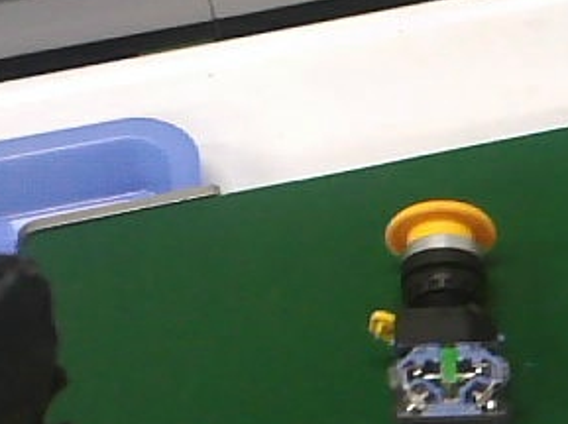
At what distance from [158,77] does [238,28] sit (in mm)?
56

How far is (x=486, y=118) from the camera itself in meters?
0.492

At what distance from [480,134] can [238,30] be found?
0.165 meters

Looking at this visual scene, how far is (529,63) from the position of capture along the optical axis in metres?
0.512

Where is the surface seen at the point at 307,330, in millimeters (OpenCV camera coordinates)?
(9, 41, 348)

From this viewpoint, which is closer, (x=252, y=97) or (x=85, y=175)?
(x=85, y=175)

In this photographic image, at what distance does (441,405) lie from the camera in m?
0.292

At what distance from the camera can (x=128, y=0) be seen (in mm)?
534

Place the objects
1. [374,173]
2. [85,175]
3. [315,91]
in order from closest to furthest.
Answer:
[374,173]
[85,175]
[315,91]

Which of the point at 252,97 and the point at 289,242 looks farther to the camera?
the point at 252,97

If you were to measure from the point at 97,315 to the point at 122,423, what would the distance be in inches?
1.77

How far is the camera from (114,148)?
1.555 feet

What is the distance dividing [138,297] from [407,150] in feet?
0.572

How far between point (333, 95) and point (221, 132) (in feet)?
0.207

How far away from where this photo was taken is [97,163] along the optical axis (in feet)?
1.570

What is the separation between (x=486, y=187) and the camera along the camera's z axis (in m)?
0.374

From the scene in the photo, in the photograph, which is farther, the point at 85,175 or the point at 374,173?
the point at 85,175

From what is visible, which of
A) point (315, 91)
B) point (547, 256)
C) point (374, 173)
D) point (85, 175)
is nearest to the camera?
point (547, 256)

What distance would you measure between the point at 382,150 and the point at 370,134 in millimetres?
14

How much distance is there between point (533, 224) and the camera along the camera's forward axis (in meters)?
0.359

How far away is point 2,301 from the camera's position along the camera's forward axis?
0.092 metres

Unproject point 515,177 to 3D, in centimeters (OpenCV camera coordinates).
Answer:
(9.1, -1.3, 37.4)

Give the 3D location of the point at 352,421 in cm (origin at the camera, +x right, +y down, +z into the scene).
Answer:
(2.3, 6.7, 32.4)
